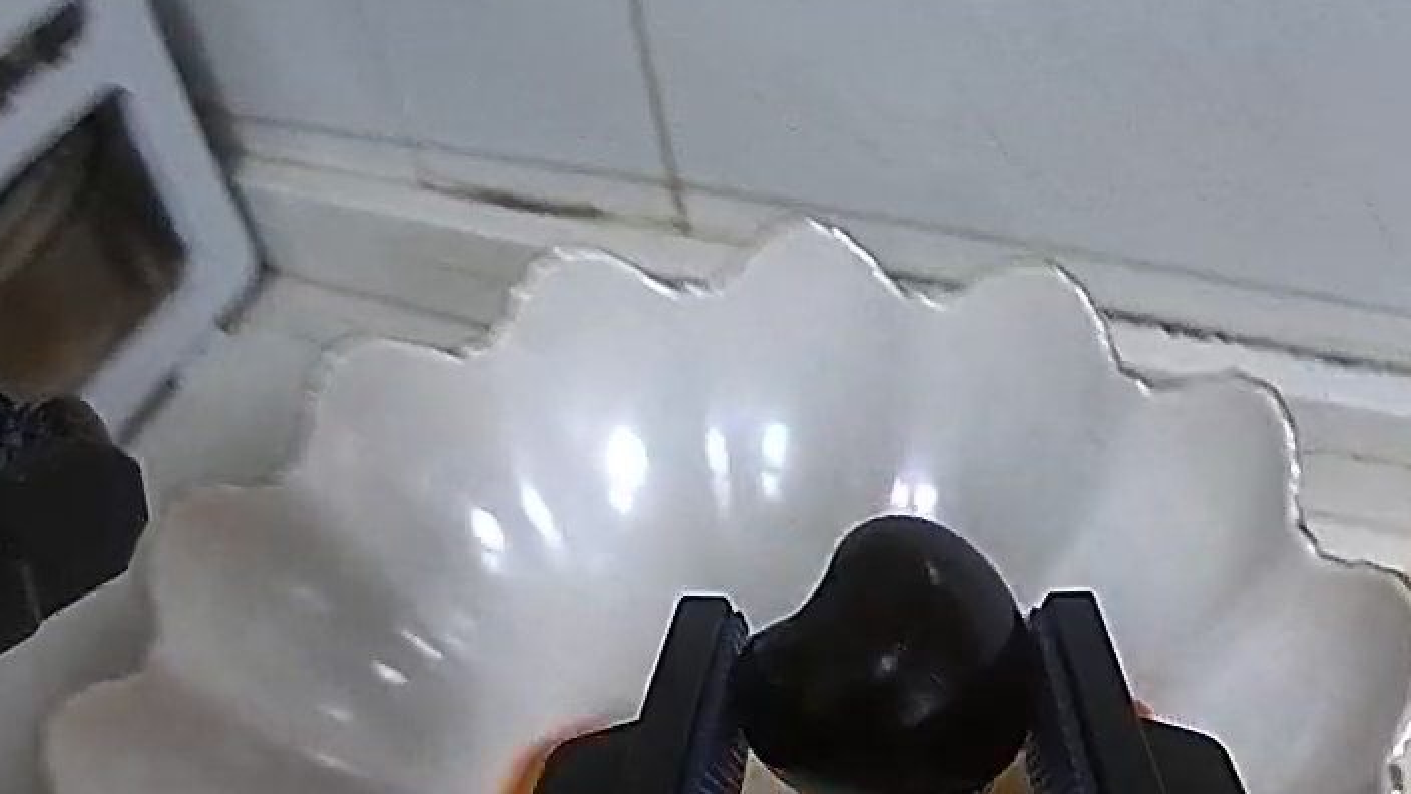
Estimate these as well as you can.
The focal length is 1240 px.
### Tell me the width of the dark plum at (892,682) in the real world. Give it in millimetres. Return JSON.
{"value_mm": 28}

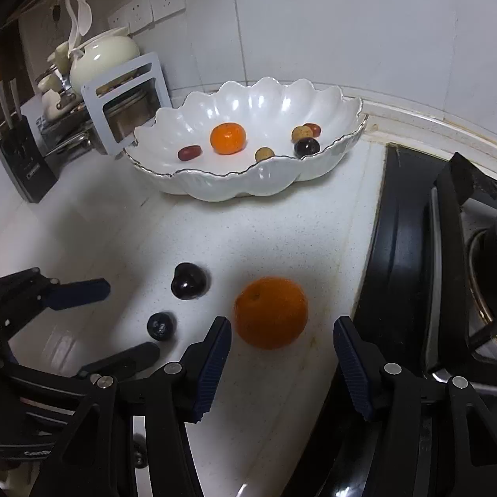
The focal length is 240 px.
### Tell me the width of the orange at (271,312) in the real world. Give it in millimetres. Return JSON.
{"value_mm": 45}

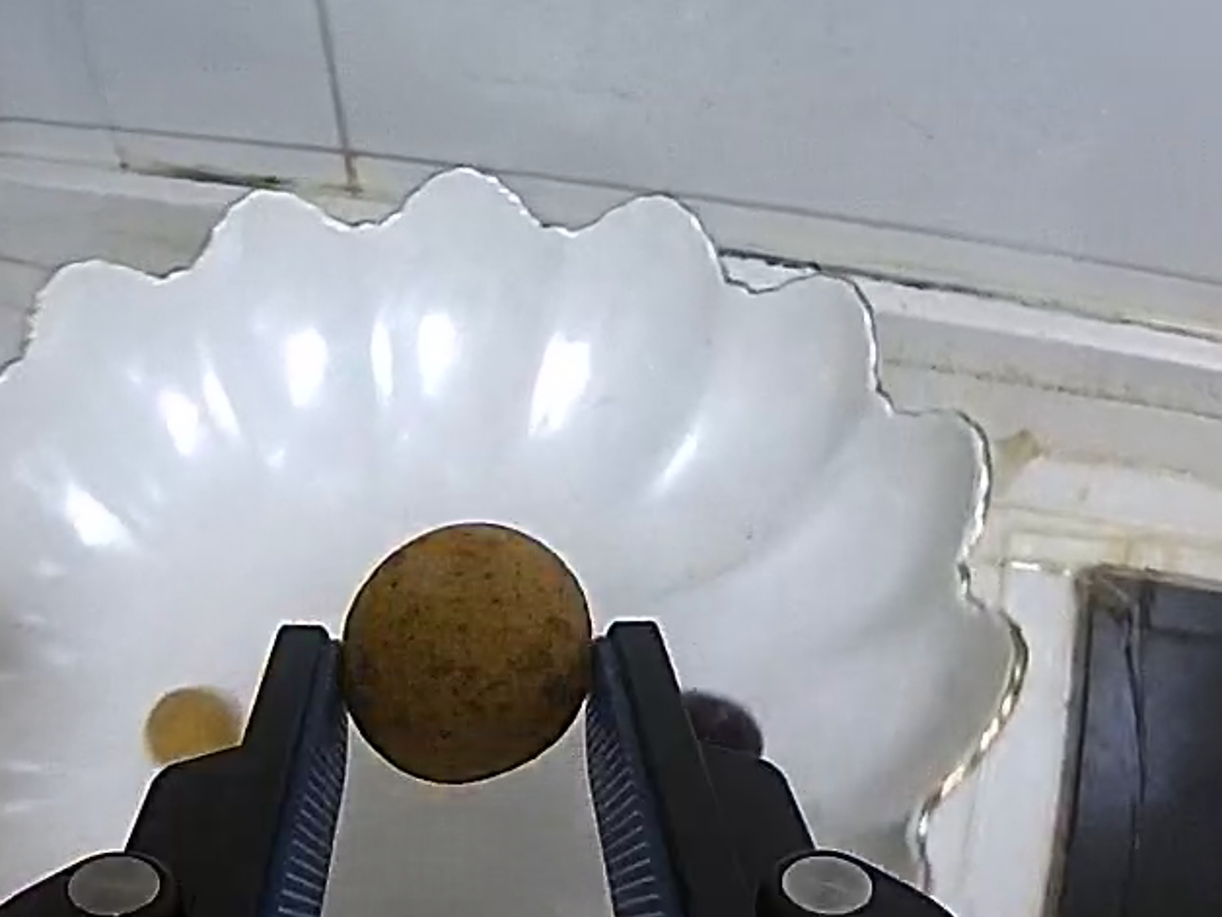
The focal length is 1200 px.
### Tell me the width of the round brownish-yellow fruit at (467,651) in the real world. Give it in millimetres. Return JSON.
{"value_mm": 25}

